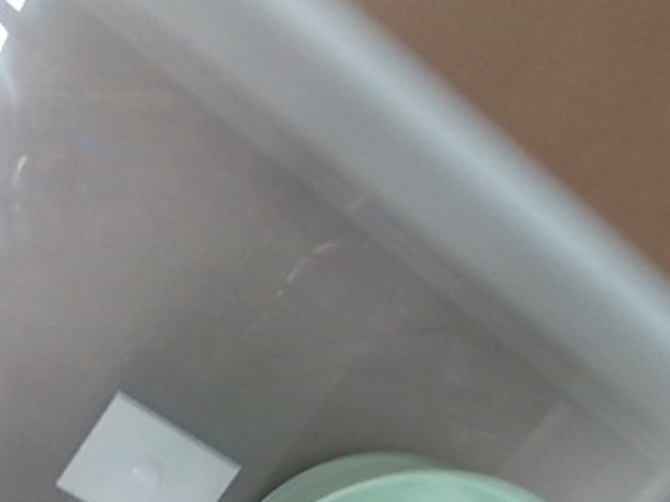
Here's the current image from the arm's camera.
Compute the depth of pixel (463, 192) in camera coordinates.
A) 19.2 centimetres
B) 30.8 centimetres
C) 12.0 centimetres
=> A) 19.2 centimetres
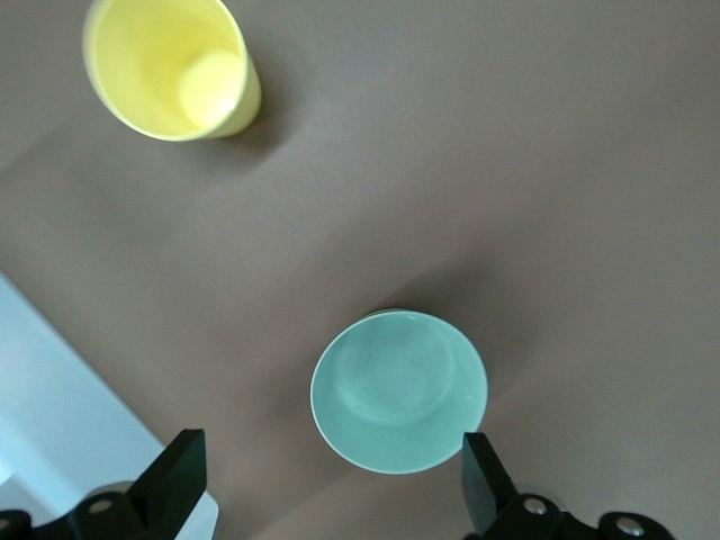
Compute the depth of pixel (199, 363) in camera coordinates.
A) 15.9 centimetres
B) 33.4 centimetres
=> B) 33.4 centimetres
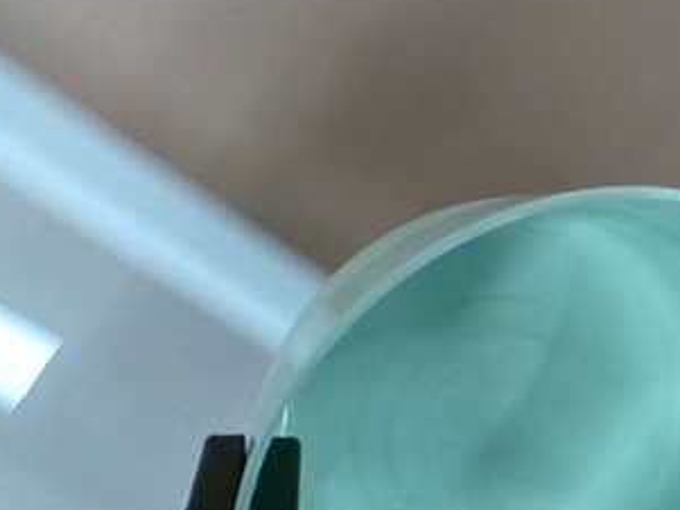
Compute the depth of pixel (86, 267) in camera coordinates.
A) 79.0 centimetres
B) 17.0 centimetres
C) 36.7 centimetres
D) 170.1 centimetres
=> C) 36.7 centimetres
